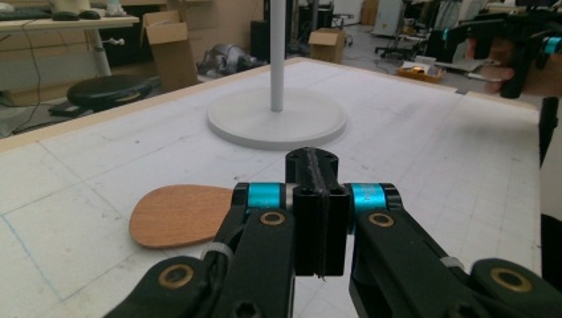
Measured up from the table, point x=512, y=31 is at 13.6 cm.
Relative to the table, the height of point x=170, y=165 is 0.0 cm.
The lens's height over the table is 18.0 cm.
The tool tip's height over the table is 11.4 cm.
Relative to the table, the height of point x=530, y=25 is 14.4 cm.
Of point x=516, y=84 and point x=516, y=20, point x=516, y=84 is lower.
